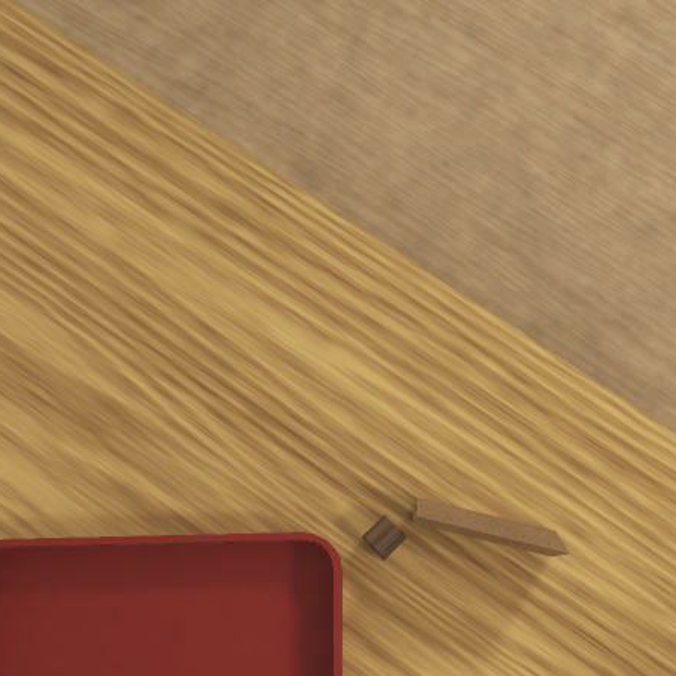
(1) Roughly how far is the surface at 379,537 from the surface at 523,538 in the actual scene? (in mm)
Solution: 110
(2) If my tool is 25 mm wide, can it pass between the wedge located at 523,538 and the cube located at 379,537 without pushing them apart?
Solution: No
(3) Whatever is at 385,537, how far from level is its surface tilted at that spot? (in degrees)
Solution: 0
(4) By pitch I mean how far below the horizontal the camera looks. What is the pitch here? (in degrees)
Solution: 74
